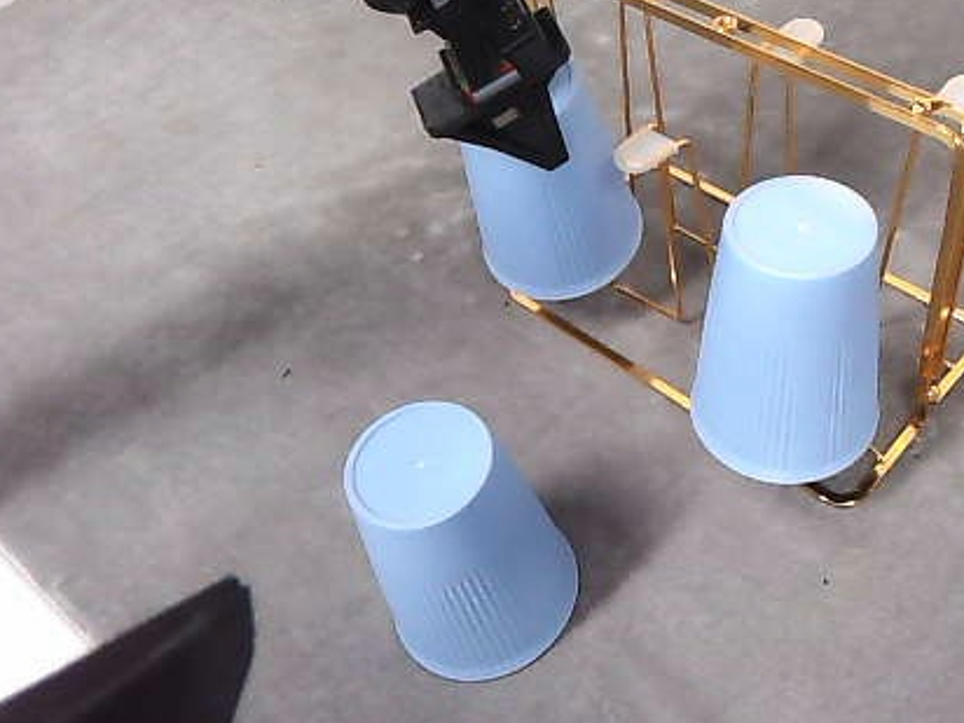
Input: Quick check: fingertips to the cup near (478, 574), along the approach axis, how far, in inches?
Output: 9.3
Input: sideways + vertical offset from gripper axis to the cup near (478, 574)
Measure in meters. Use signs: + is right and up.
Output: -0.057, -0.149
